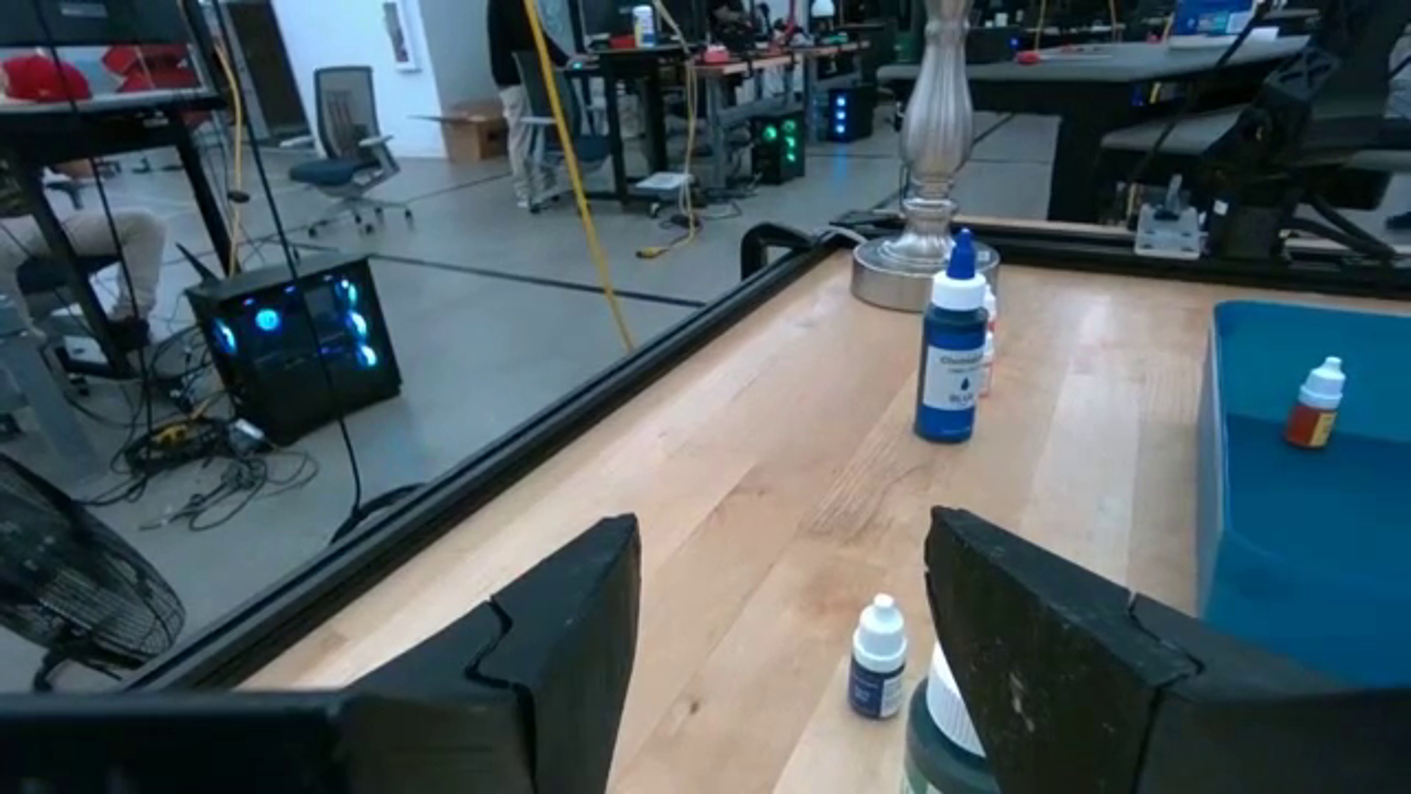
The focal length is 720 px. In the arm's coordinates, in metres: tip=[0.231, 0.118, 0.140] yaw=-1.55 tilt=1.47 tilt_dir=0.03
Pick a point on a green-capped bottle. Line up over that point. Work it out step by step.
Green-capped bottle: pixel (946, 739)
Where the gripper would land: below the image
Error right in the image ≈ 0.038 m
Error up in the image ≈ 0.019 m
Image right, in the arm's axes = (cos(yaw), sin(yaw)) = (cos(-1.55), sin(-1.55)) = (0.021, -1.000)
Image up, in the arm's axes = (-sin(yaw), cos(yaw)) = (1.000, 0.021)
Move = error right × image right + error up × image up = 0.038 × (0.021, -1.000) + 0.019 × (1.000, 0.021) = (0.020, -0.038) m
New position = tip + move = (0.231, 0.118) + (0.020, -0.038) = (0.251, 0.080) m
Length of the move = √(0.020² + (-0.038)²) = 0.043 m
Lined up before the move (within 0.02 m)? 0.043 ≥ 0.02, so no
